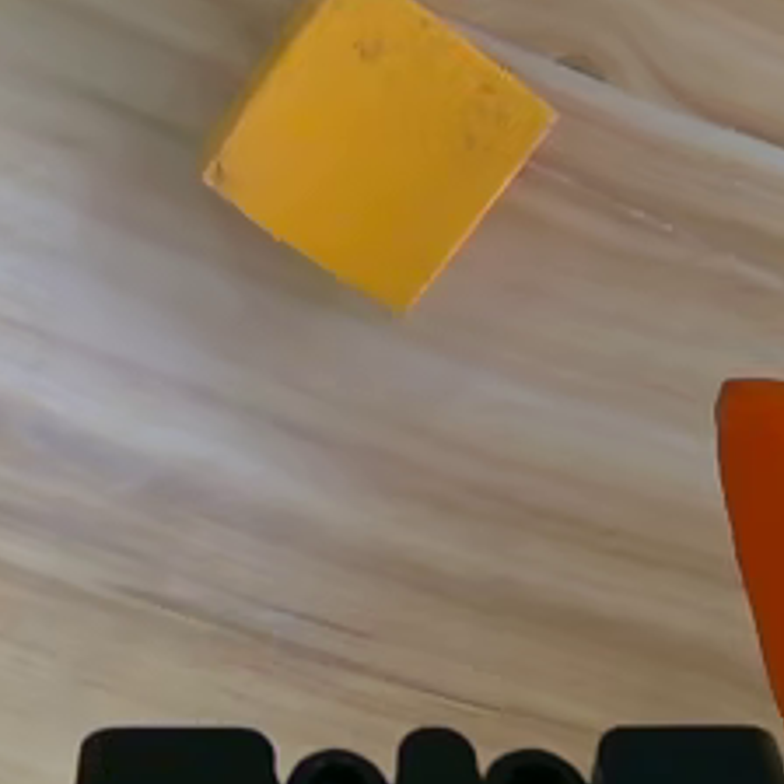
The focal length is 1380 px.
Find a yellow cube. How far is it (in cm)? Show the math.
Pixel: (379, 134)
Endpoints: (300, 251), (453, 25)
Size in pixels = sqrt((453 - 300)**2 + (251 - 25)**2) = 273 px
True size ~ 4.0 cm
Distance = focal length * true size / size in pixels = 1380 * 4.0 / 273 = 20.2 cm
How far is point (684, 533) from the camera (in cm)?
26.5
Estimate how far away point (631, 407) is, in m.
0.26
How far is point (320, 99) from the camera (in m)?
0.20
